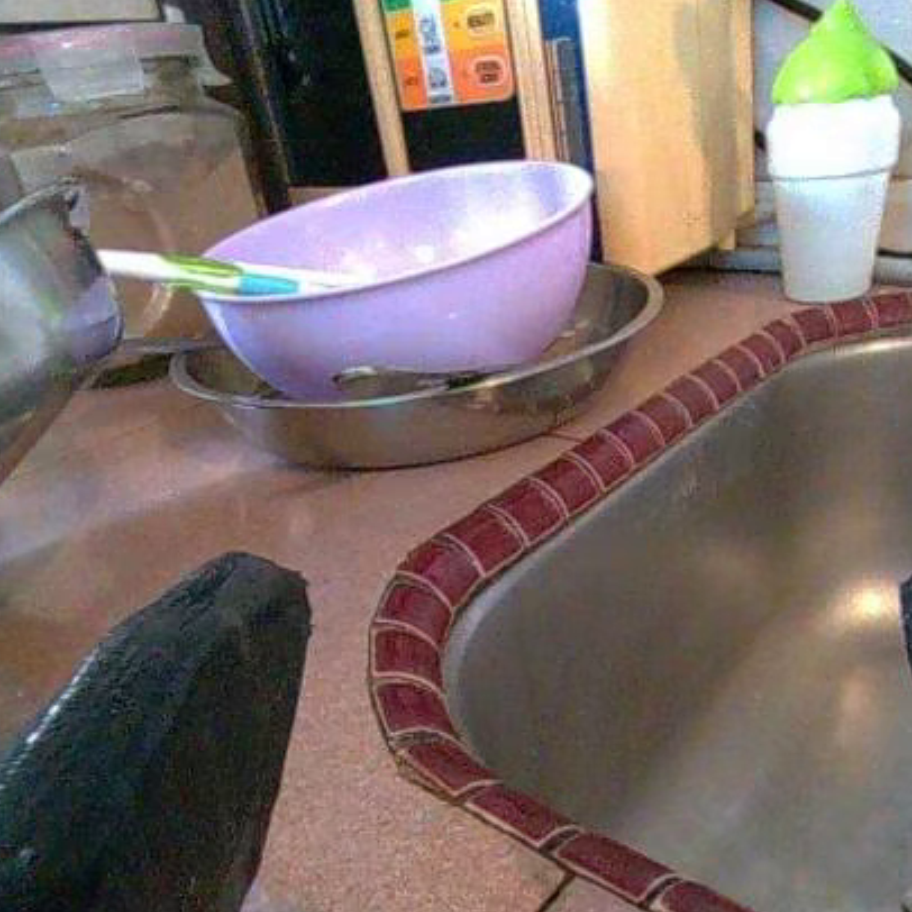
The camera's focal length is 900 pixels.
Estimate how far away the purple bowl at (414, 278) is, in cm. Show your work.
Actual span ≈ 12.5 cm
Opposite edges: (213, 317), (590, 245)
Apparent span = √((590 − 213)² + (317 − 245)²) = 384 px
Depth = focal length × actual span ÷ apparent span = 900 × 12.5 ÷ 384 = 29.3 cm
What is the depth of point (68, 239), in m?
0.220
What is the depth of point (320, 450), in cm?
29.1
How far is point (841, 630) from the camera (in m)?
0.411
